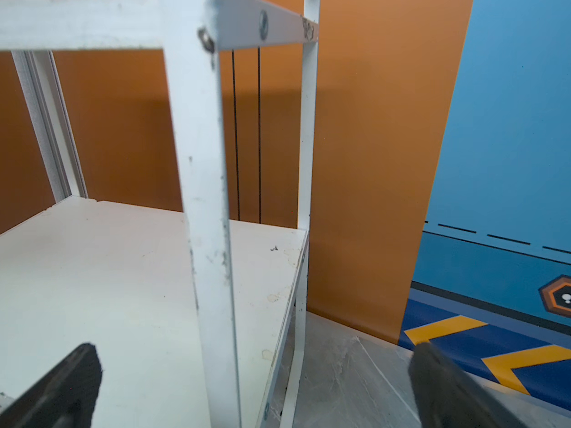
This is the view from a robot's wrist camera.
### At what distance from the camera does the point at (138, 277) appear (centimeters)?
Approximately 24.2 centimeters.

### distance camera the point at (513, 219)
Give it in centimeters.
Roughly 32.0 centimeters from the viewpoint.

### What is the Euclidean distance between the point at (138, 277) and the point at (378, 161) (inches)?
About 10.3 inches apart.

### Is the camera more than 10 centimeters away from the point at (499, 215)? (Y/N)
Y.

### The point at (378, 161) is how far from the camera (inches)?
The point at (378, 161) sits about 13.5 inches away.

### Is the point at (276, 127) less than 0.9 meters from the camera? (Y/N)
Y.

